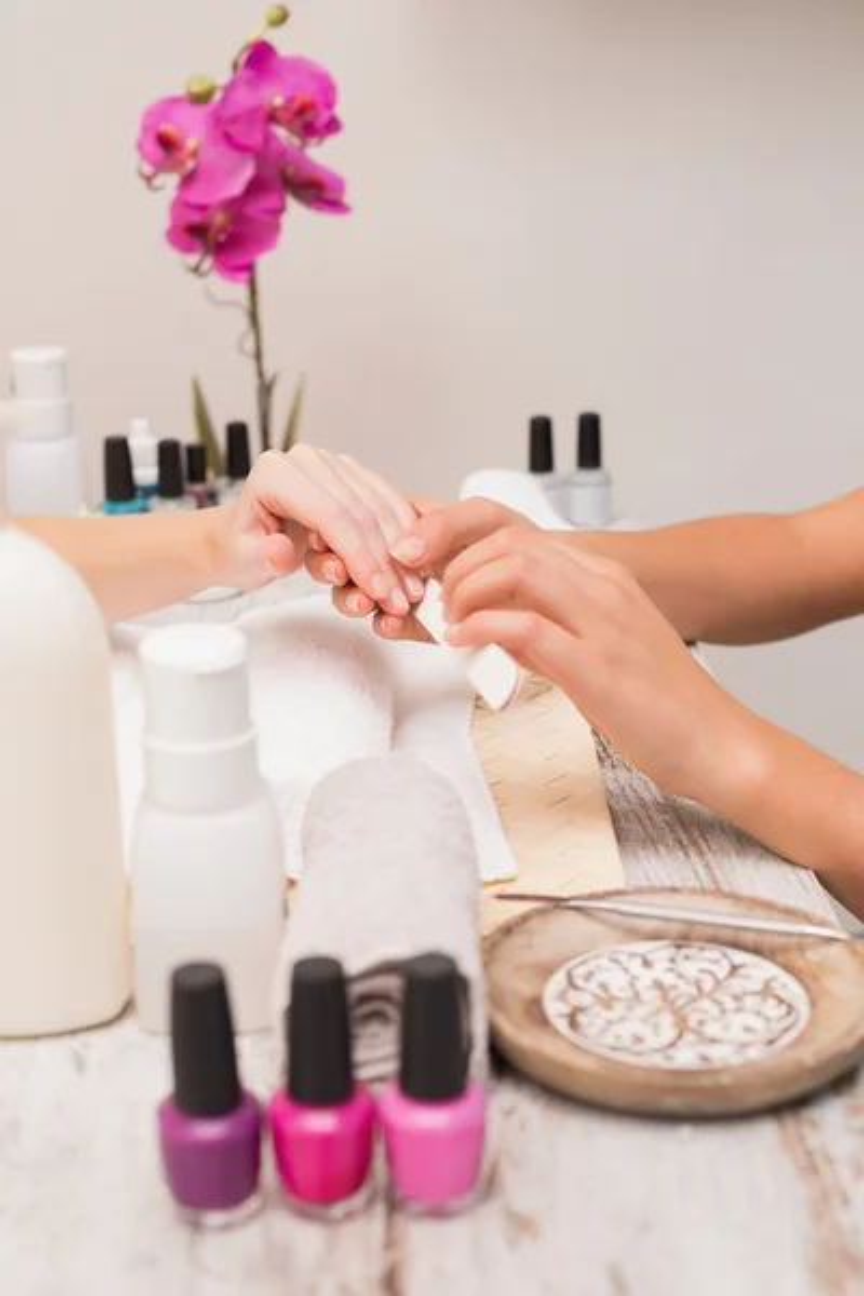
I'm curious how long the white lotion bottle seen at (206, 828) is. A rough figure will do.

around 142 millimeters

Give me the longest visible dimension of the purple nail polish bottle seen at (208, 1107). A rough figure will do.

around 82 millimeters

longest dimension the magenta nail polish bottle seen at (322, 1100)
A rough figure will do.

around 81 millimeters

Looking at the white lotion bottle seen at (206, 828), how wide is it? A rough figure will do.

around 50 millimeters

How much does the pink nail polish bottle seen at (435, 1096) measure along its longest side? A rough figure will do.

around 81 millimeters

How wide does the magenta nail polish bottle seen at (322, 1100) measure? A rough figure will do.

around 31 millimeters

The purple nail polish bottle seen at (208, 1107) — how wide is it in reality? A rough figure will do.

around 31 millimeters

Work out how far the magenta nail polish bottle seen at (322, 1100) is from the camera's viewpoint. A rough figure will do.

around 823 millimeters

